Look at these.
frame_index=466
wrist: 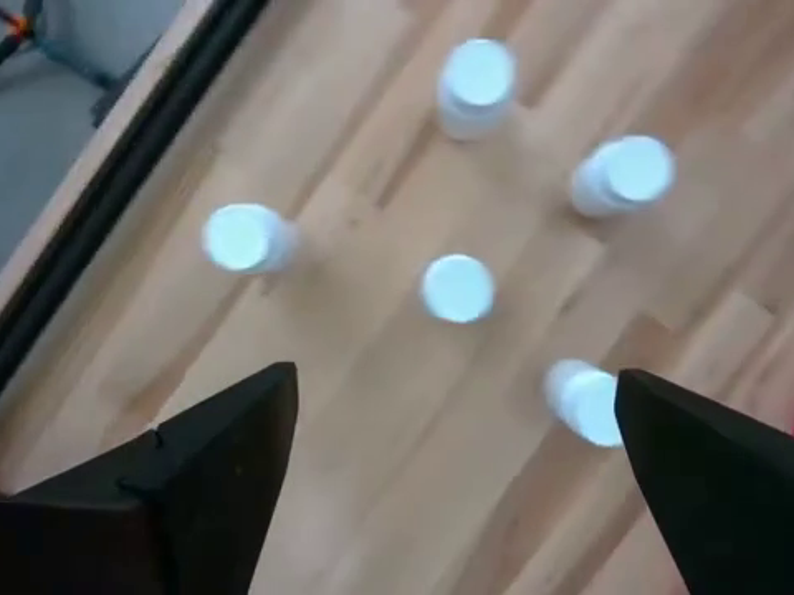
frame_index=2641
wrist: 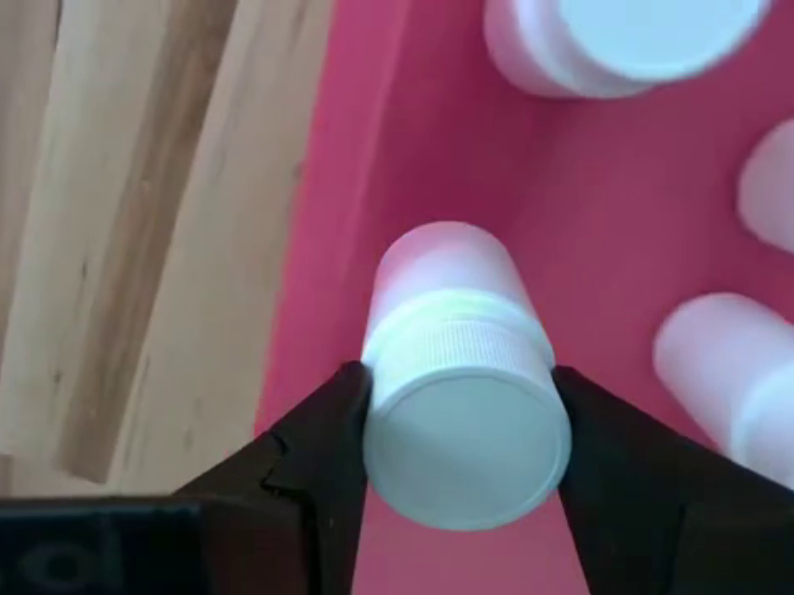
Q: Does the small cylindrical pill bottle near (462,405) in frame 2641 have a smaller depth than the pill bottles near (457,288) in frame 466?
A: Yes
